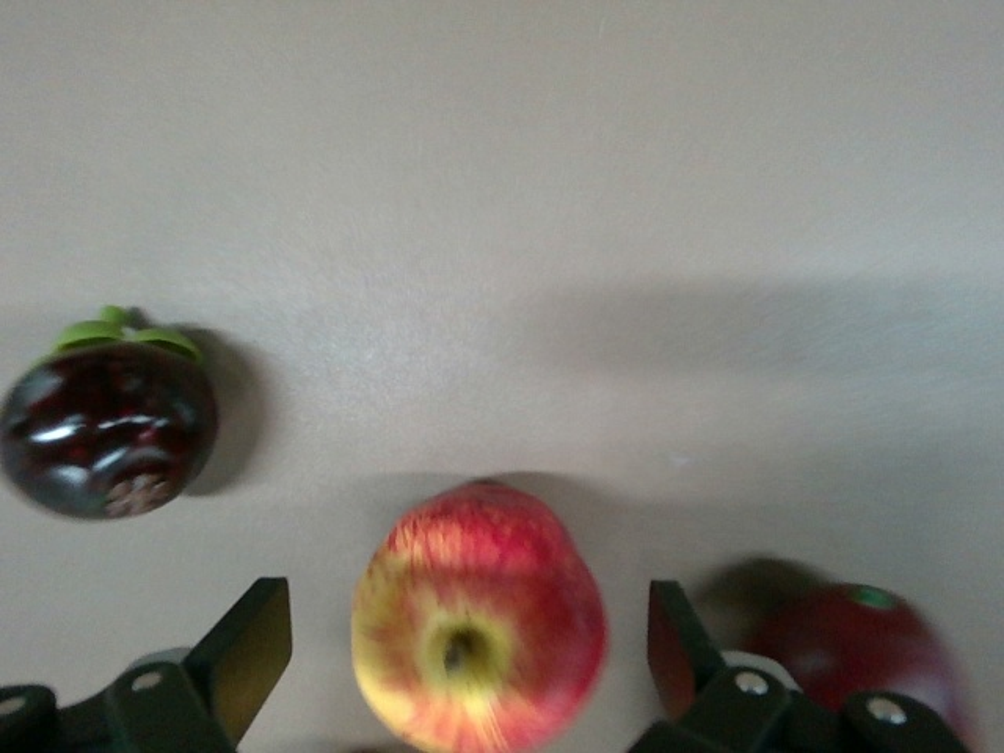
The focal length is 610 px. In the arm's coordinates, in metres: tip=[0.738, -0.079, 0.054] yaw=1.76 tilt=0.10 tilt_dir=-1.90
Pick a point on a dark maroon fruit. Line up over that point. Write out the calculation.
Dark maroon fruit: pixel (110, 422)
Going straight down, the gripper lands at: (468, 613)
Offset right in the image ≈ -0.105 m
Offset up in the image ≈ 0.053 m
Image right, in the arm's axes = (cos(yaw), sin(yaw)) = (cos(1.76), sin(1.76)) = (-0.188, 0.982)
Image up, in the arm's axes = (-sin(yaw), cos(yaw)) = (-0.982, -0.188)
Move = offset right × image right + offset up × image up = -0.105 × (-0.188, 0.982) + 0.053 × (-0.982, -0.188) = (-0.032, -0.113) m
Goal = tip + move = (0.738, -0.079) + (-0.032, -0.113) = (0.706, -0.192) m
Length of the move = √((-0.032)² + (-0.113)²) = 0.117 m
Already lined up (within 0.02 m)? 0.117 ≥ 0.02, so no
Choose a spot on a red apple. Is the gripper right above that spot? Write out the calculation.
Red apple: pixel (844, 639)
Going straight down, the gripper lands at: (468, 613)
Offset right in the image ≈ 0.103 m
Offset up in the image ≈ -0.010 m
Image right, in the arm's axes = (cos(yaw), sin(yaw)) = (cos(1.76), sin(1.76)) = (-0.188, 0.982)
Image up, in the arm's axes = (-sin(yaw), cos(yaw)) = (-0.982, -0.188)
Move = offset right × image right + offset up × image up = 0.103 × (-0.188, 0.982) + (-0.010) × (-0.982, -0.188) = (-0.010, 0.103) m
Goal = tip + move = (0.738, -0.079) + (-0.010, 0.103) = (0.728, 0.024) m
Length of the move = √((-0.010)² + 0.103²) = 0.103 m
Lined up (within 0.02 m)? 0.103 ≥ 0.02, so no
